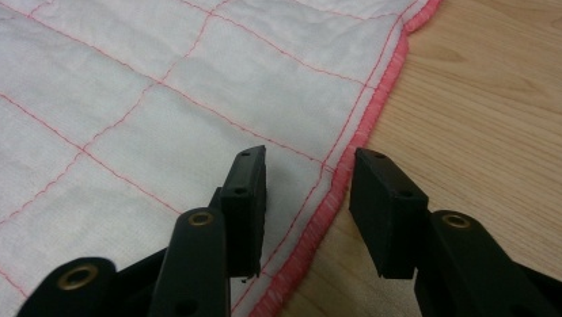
Question: Is the distance from the camera to the spot at pixel (121, 156) greater than the distance to the spot at pixel (137, 236)?
a: Yes b: No
Answer: a

Question: Which is nearer to us in this shot, the spot at pixel (102, 268) or the spot at pixel (277, 254)?
a: the spot at pixel (102, 268) b: the spot at pixel (277, 254)
Answer: a

Question: How far is the spot at pixel (78, 39) from the spot at pixel (137, 236)?
a: 2.1 in b: 3.2 in c: 7.6 in d: 4.9 in
Answer: d

Question: Work out how far the spot at pixel (78, 39) is from the camera's viewpoint.
a: 19.0 in b: 6.1 in c: 10.8 in
Answer: b

Question: Measure how far the spot at pixel (121, 156) and the spot at pixel (102, 268) are from each other.
a: 2.9 in b: 8.1 in c: 4.9 in
Answer: a

Question: How long would a straight line from the spot at pixel (277, 254) to the spot at pixel (103, 148) be?
a: 3.3 in b: 13.0 in c: 1.7 in d: 6.6 in
Answer: a

Question: Camera distance of the spot at pixel (103, 148)?
a: 9.4 in b: 2.5 in c: 4.8 in
Answer: c

